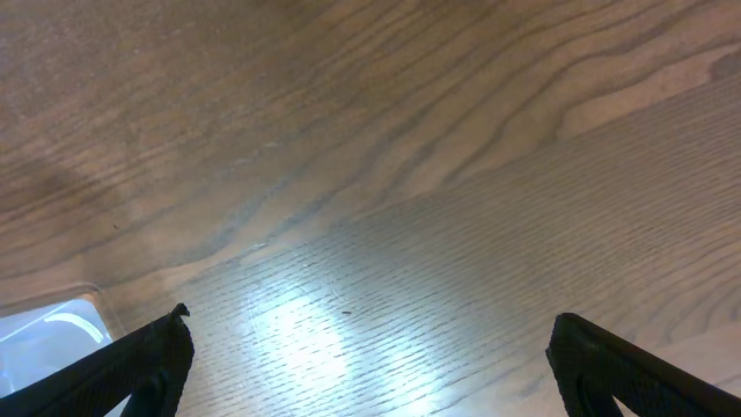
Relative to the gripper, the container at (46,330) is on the left.
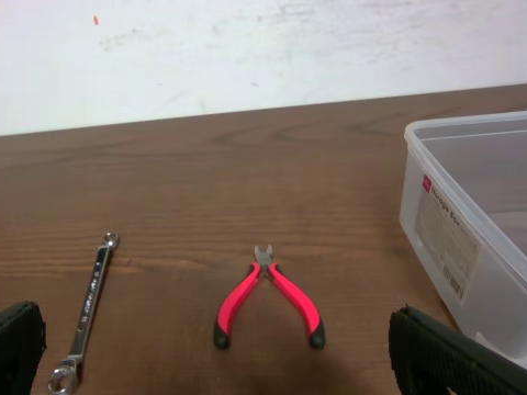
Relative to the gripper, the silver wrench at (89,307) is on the left.
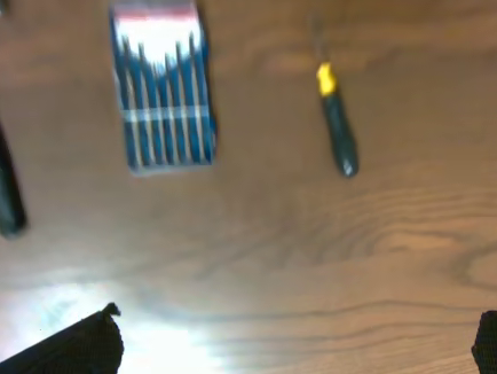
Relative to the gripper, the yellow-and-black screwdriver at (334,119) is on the right.
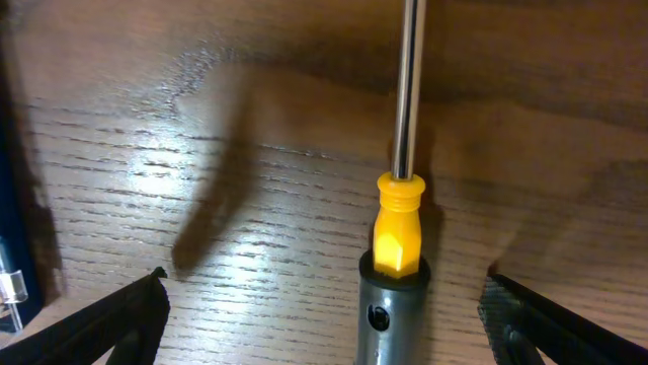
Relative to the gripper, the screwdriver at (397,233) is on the right.
